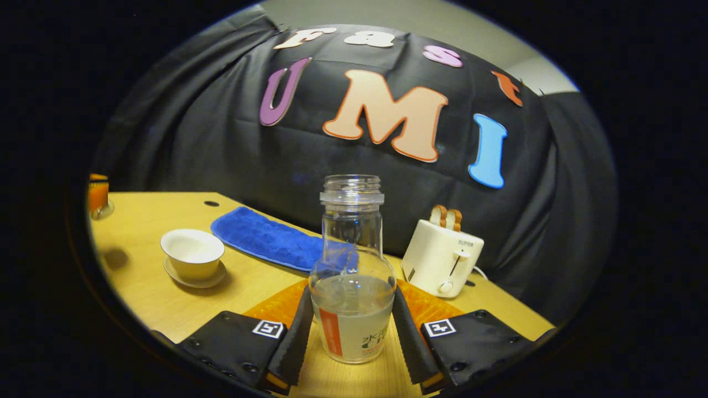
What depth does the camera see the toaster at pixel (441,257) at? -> 27.0 centimeters.
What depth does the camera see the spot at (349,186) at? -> 10.1 centimeters.
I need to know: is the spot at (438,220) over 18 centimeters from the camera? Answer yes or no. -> Yes.
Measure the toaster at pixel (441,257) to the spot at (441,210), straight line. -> 14.1 centimeters.
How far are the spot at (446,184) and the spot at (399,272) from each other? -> 32.1 centimeters.
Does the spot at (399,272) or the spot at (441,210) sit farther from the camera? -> The spot at (399,272).
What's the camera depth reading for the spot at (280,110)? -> 41.1 centimeters.
